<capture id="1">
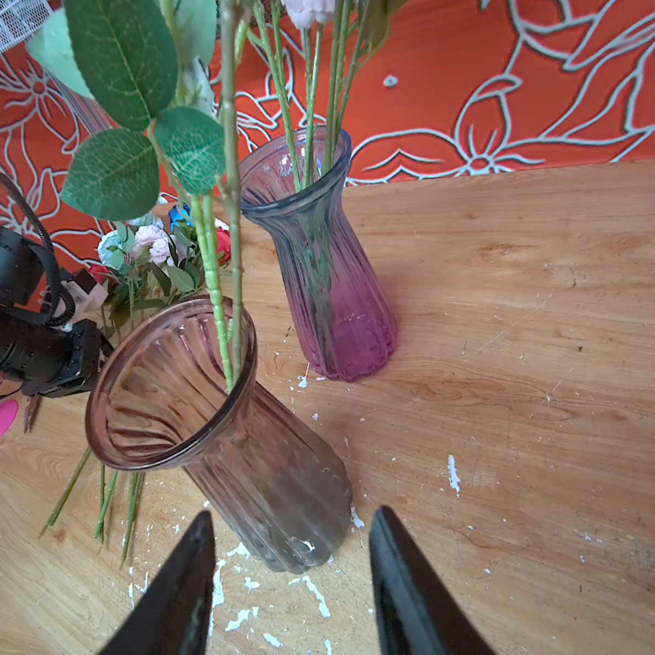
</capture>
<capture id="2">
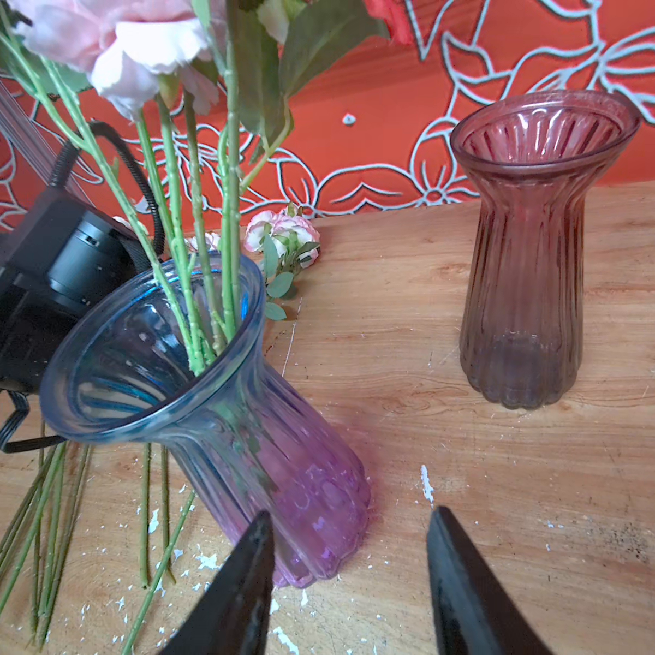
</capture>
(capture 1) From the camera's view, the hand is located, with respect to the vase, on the right.
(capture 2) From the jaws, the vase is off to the right as seen in the photo.
